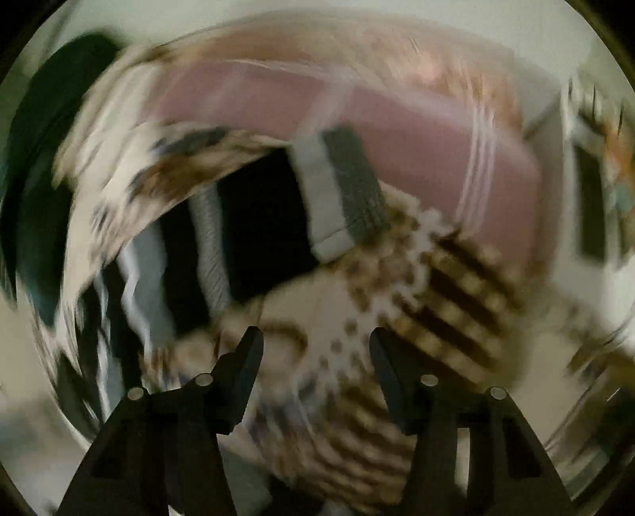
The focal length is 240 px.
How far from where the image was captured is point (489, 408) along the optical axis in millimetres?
53

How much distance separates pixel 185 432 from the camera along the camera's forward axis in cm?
4.6

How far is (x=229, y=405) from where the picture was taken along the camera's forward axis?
0.066 meters
